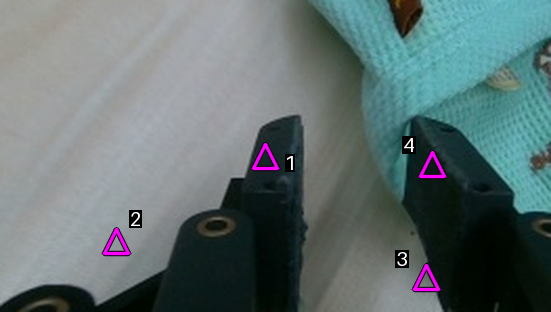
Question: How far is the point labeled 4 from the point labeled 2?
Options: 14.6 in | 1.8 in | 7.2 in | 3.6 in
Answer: 3.6 in

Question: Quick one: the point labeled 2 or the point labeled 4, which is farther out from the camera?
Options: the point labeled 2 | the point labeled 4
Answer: the point labeled 2

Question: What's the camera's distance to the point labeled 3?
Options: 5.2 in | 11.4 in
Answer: 5.2 in

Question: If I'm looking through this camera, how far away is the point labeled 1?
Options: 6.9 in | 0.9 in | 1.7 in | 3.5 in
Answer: 3.5 in

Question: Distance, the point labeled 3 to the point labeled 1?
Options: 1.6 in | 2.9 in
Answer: 2.9 in

